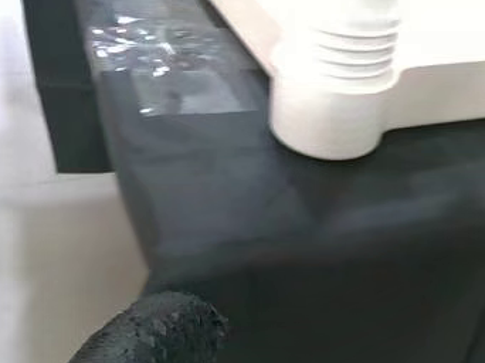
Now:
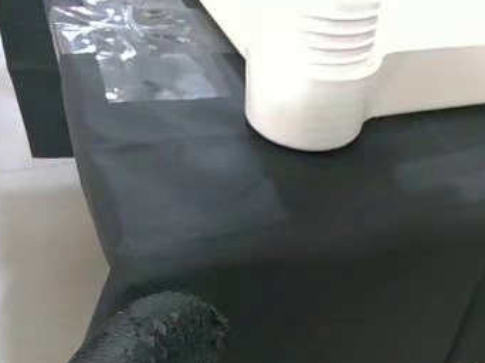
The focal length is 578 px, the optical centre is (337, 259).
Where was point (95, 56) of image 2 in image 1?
[130, 73]
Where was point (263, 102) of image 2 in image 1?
[286, 114]
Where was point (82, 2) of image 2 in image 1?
[117, 22]
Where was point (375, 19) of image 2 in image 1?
[394, 36]
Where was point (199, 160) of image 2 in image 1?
[227, 169]
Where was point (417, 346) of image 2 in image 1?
[433, 349]
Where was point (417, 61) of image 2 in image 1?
[433, 77]
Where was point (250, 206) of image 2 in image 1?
[276, 212]
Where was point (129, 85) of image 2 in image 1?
[161, 100]
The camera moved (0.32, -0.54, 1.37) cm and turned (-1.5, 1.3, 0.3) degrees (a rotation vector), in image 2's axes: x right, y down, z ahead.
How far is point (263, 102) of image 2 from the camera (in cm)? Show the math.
Match in image 1: (286, 114)
Lens distortion: small
Corrected for the turn = (286, 114) rotated by (1.5, -1.3, -0.3) degrees = (272, 98)
Shift in x = 272 - 263 = 9 px, too small to triangulate
Depth ≈ 25.6 cm
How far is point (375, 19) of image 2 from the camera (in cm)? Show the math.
Match in image 1: (394, 36)
Lens distortion: small
Corrected for the turn = (394, 36) rotated by (1.5, -1.3, -0.3) degrees = (380, 19)
Shift in x = 380 - 375 = 5 px, too small to triangulate
Depth ≈ 23.9 cm
